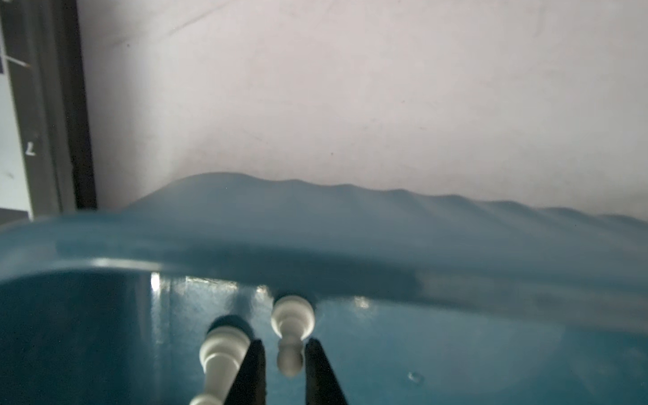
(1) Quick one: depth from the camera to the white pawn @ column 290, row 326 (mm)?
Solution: 103
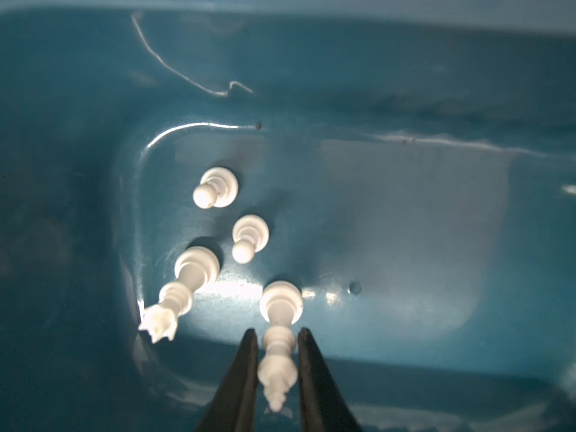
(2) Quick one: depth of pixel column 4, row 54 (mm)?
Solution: 40
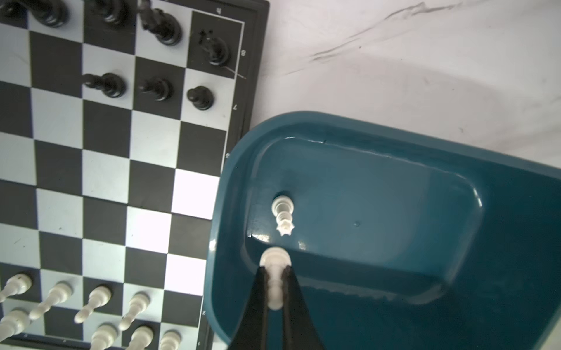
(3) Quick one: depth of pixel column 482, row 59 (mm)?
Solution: 163
